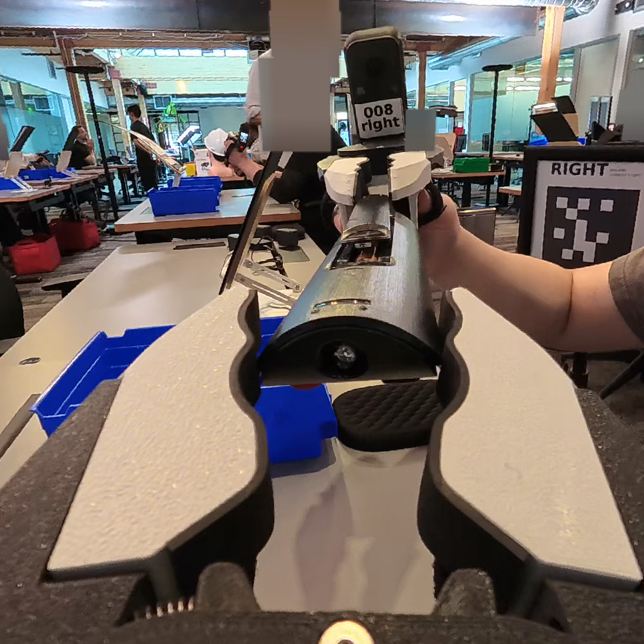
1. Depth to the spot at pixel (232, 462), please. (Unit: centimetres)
7.6 centimetres
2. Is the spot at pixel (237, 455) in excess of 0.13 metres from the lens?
no
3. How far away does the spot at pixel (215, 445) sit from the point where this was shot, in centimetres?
7.9 centimetres
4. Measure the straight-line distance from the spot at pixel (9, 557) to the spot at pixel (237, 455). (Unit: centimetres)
3.1 centimetres
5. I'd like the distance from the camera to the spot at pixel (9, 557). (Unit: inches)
2.5 inches
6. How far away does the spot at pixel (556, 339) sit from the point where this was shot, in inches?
20.3 inches
